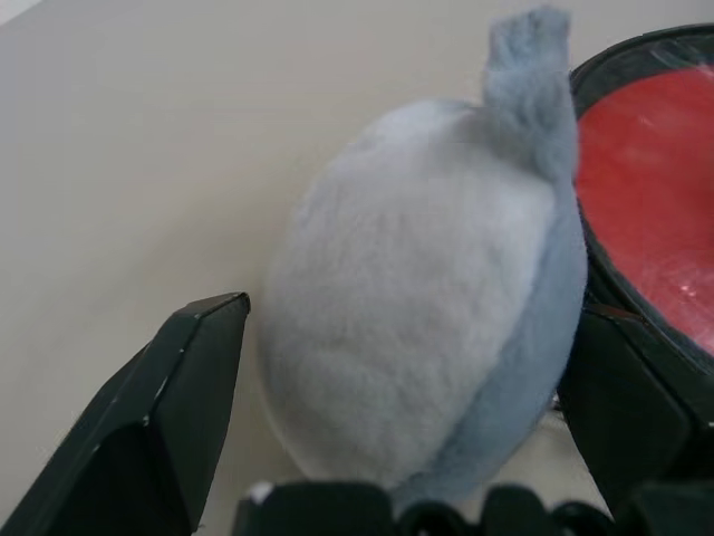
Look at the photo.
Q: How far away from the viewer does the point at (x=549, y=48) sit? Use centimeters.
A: 6.6 cm
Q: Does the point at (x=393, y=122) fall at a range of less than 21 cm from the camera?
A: Yes
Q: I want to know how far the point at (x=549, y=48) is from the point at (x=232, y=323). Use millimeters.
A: 72 mm
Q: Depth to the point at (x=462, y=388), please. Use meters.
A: 0.065 m
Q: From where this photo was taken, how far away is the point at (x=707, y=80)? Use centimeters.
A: 17.4 cm
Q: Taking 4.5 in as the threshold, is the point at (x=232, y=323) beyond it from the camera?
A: No
